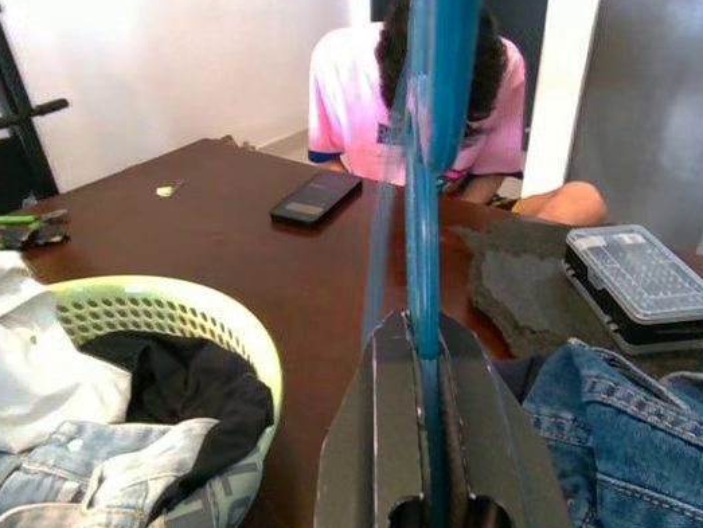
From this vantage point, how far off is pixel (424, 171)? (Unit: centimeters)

About 8.4 cm.

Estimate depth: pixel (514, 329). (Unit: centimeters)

It's about 53.0 cm away.

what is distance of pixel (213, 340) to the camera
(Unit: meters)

Estimated at 0.453 m.

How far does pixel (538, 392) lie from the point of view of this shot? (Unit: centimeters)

Close to 29.8 cm.

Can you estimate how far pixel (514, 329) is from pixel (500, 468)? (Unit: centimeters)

Best guess: 48.3 cm.

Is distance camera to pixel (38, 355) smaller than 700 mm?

Yes.

